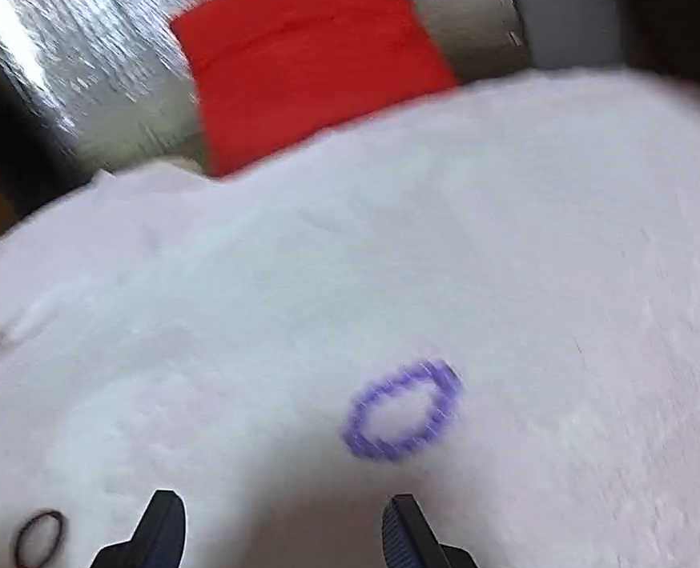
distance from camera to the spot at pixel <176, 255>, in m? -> 0.497
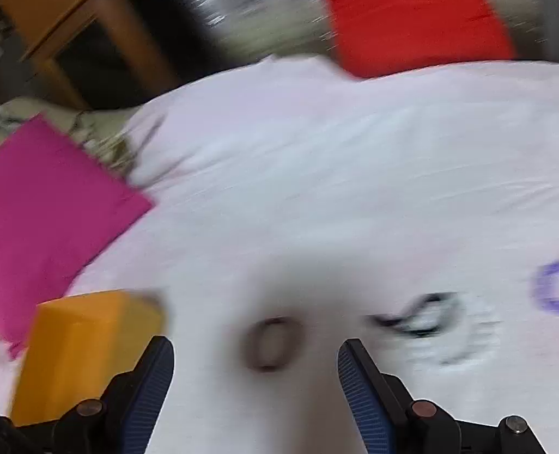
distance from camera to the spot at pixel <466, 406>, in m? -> 0.177
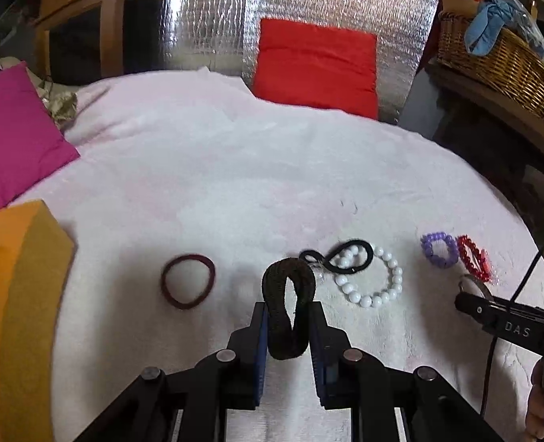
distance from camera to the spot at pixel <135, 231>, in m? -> 0.211
